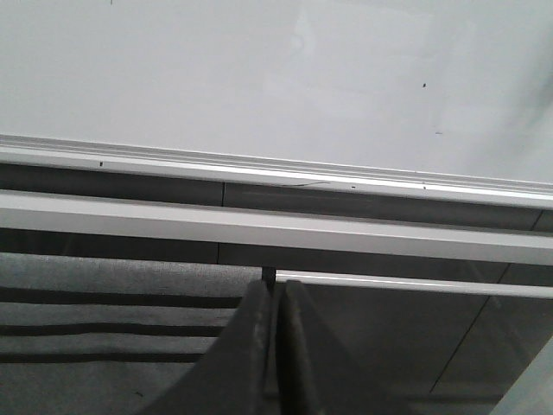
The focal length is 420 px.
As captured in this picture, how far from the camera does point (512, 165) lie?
0.30m

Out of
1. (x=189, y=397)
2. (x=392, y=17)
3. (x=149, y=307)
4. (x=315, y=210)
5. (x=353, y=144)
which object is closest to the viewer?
(x=189, y=397)

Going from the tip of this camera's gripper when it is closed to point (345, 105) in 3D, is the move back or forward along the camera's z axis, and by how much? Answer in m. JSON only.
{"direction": "forward", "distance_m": 0.160}

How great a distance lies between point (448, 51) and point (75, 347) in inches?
16.01

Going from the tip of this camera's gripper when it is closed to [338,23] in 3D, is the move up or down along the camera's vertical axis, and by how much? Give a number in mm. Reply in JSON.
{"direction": "up", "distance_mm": 130}

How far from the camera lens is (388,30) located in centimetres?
25.1

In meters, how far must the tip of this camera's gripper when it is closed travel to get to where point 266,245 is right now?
0.23

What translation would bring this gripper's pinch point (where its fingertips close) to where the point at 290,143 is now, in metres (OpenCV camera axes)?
(0.010, -0.065, 0.176)

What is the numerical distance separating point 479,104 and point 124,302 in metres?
0.32

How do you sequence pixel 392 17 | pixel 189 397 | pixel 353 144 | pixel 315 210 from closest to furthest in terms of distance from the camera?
pixel 189 397, pixel 392 17, pixel 353 144, pixel 315 210

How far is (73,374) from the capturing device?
0.44m

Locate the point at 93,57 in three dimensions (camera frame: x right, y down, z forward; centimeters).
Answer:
(-11.2, -8.1, 26.4)

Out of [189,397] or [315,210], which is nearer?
[189,397]

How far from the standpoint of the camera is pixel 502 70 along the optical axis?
0.26m

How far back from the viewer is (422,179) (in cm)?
30.3

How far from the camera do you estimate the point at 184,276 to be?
359 mm

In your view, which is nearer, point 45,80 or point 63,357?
point 45,80

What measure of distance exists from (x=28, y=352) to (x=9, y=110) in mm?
258

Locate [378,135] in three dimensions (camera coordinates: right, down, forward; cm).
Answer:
(6.9, -3.7, 28.8)

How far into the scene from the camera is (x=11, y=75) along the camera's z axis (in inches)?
10.68

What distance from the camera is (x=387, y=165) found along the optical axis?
300mm

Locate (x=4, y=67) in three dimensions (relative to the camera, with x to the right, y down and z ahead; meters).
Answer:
(-0.170, -0.077, 0.268)

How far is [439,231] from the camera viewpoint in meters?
0.33

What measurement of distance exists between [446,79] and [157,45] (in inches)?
7.01

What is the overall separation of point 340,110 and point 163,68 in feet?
0.38

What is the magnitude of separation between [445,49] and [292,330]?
0.739 feet

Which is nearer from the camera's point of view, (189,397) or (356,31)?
(189,397)
